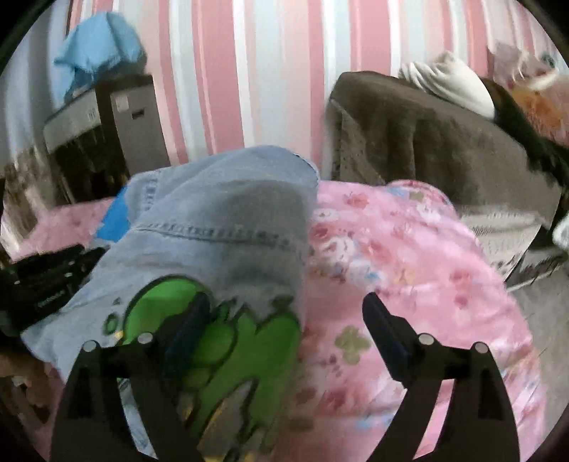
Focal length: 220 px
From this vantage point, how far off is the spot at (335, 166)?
~78.3 centimeters.
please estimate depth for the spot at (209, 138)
~74.5 centimeters.
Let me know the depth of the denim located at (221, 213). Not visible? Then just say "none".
~15.7 centimeters.
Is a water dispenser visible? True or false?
False.
